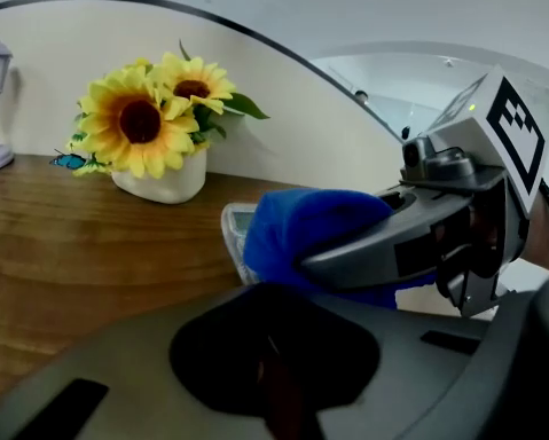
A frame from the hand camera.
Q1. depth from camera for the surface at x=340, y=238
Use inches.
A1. Roughly 4.0 inches.

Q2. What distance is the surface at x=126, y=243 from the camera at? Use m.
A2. Roughly 0.125 metres.

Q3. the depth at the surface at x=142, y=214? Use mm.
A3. Roughly 159 millimetres.

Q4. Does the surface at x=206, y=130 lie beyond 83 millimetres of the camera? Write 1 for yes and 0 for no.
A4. 1

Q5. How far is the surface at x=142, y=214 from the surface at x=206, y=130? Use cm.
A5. Roughly 13.3 centimetres.

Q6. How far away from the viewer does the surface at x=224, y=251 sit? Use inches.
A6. Roughly 6.7 inches.

